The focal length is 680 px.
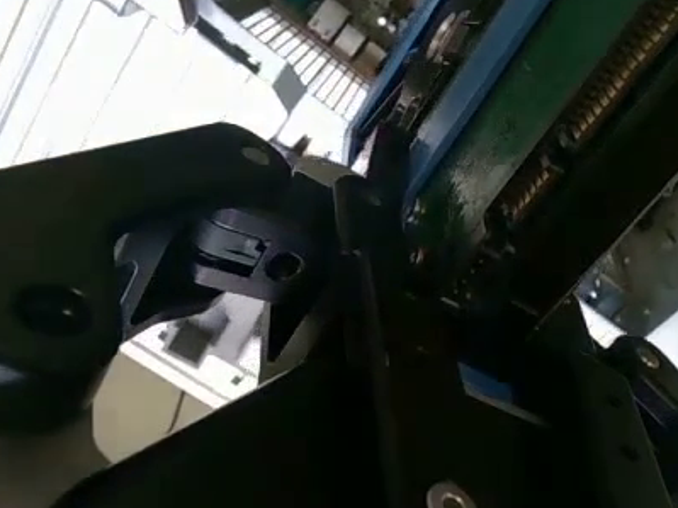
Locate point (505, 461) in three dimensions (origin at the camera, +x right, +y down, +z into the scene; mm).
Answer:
(21, 27, 86)

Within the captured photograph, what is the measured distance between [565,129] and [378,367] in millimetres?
44

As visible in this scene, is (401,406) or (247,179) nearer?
(401,406)

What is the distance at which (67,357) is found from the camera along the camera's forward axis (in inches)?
2.72

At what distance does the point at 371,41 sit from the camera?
1.443ft

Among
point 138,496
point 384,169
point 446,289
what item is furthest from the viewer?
point 384,169

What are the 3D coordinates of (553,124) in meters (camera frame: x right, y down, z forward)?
(0.031, -0.019, 0.096)

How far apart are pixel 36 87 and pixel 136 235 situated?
51.5cm

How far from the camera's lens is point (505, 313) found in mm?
108

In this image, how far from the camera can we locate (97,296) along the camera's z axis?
0.076 metres

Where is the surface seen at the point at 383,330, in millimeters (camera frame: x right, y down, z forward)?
(6, 10, 87)

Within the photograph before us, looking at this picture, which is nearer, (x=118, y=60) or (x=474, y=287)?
(x=474, y=287)

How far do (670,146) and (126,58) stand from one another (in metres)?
0.491

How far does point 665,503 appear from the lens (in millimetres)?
79

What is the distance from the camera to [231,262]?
0.110 meters

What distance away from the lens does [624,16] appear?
88mm

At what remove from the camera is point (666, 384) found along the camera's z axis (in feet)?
0.361

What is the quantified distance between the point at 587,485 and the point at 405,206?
62 millimetres

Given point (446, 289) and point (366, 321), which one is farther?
point (446, 289)

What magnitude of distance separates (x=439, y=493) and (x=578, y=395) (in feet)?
0.108

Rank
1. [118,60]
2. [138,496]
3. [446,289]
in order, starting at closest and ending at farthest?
1. [138,496]
2. [446,289]
3. [118,60]

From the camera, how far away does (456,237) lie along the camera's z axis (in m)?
0.111

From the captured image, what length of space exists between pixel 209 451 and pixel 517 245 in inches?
2.17
